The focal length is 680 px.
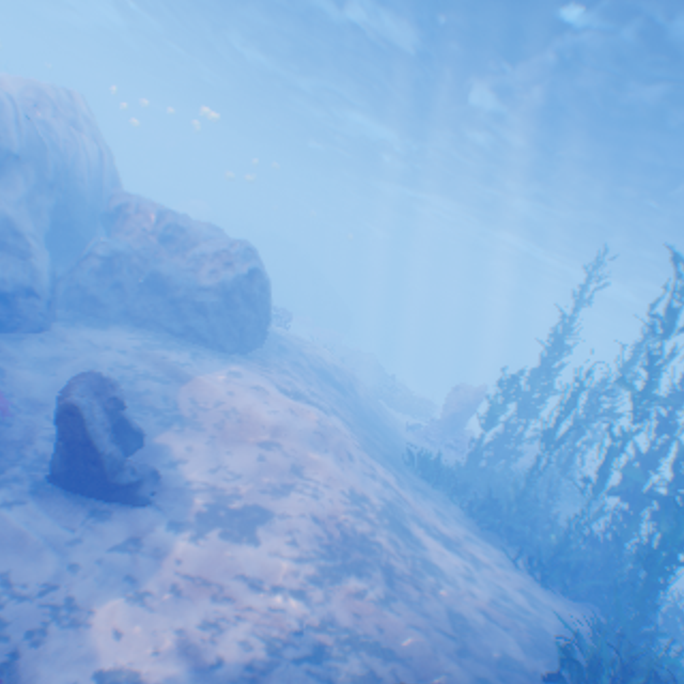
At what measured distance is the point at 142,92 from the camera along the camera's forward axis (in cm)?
6073

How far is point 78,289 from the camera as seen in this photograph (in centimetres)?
1642

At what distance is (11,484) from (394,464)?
920 cm

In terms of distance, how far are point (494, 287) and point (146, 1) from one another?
47.9 meters

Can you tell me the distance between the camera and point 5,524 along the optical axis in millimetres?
9049

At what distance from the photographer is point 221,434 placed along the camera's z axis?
12.5 metres

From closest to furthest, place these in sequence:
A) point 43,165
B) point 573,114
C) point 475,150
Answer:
point 43,165
point 573,114
point 475,150

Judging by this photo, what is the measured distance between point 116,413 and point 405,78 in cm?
2208

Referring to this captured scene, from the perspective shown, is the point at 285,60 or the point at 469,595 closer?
the point at 469,595

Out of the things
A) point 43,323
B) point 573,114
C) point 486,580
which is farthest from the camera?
point 573,114

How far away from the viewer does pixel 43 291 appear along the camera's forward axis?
48.7 ft

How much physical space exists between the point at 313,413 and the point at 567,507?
1060 centimetres

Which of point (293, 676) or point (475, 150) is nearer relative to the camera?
point (293, 676)

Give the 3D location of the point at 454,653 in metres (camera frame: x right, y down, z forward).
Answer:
(1.45, 4.05, 8.67)

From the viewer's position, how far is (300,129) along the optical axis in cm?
4569

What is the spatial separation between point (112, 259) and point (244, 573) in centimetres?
1017

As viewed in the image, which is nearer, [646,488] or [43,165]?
[646,488]

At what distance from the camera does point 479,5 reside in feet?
66.5

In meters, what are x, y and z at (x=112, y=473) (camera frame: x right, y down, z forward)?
(-3.41, 1.97, 9.99)

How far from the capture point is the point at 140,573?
28.5ft

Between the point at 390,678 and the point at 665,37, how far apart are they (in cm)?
1680

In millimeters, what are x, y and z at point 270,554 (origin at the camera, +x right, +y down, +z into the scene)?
(-1029, 3064, 9604)

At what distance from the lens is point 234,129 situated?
56785 millimetres
